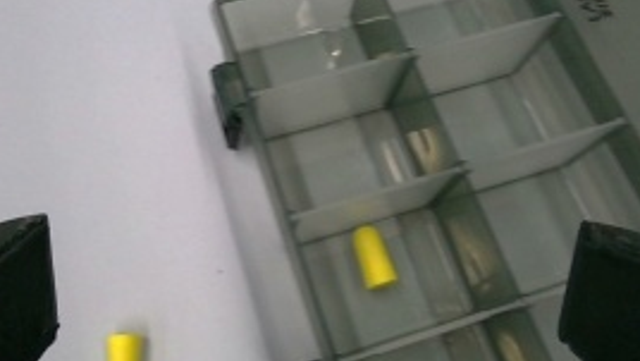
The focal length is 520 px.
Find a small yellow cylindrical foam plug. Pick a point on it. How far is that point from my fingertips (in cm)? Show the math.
Where the fingertips would meet: at (295, 223), depth ≈ 11.2 cm
Small yellow cylindrical foam plug: at (368, 245), depth ≈ 20.1 cm
Forward = object depth − fingertip depth = 20.1 − 11.2 = 8.9 cm
Right of the fingertips ≈ 3.5 cm
Down from the fingertips ≈ 1.3 cm
Straight-line distance = √(forward² + right² + down²) = √(8.9² + 3.5² + 1.3²) = 9.7 cm
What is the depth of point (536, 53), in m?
0.241
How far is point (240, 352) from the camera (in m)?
0.199
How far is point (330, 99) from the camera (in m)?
0.208
